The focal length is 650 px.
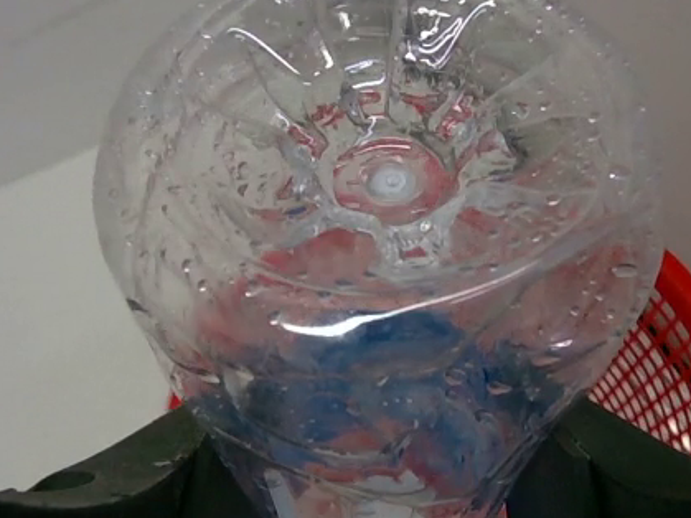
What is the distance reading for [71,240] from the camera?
24.47 inches

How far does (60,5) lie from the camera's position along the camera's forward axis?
0.56m

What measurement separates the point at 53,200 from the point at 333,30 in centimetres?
57.3

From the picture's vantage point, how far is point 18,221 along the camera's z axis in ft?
2.10

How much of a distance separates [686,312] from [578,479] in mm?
244

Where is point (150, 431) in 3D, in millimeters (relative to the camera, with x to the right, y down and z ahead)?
(-28, 25, 95)

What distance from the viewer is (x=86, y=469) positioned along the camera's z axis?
0.269 ft

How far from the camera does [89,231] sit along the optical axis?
625mm

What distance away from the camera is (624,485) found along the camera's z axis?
66 mm

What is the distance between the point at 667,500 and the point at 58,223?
0.66 m

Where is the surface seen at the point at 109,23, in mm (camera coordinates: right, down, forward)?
(-209, -209, 588)

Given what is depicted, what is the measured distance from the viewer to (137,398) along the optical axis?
53.3 centimetres

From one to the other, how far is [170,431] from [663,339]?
0.27 metres

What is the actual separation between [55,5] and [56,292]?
24.5cm

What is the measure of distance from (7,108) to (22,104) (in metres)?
0.01

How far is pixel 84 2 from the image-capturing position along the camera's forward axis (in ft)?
1.86

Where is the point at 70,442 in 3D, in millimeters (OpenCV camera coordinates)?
(-214, 144, 522)

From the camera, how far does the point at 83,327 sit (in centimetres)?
57.3
